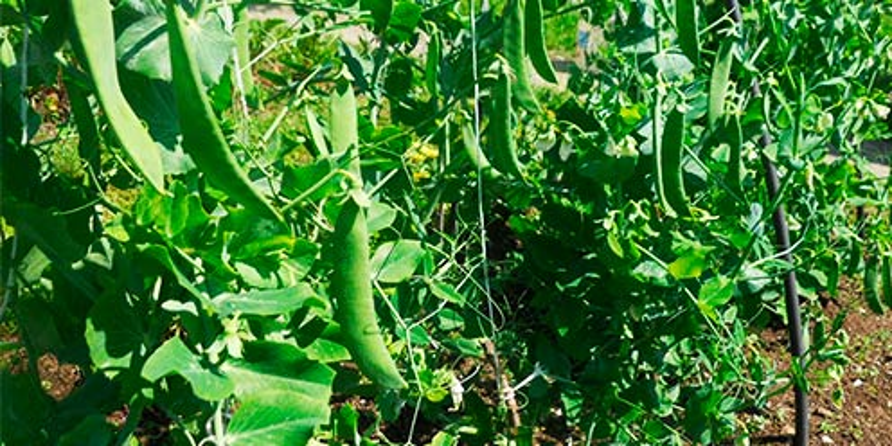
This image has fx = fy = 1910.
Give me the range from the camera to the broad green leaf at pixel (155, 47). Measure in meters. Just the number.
0.884
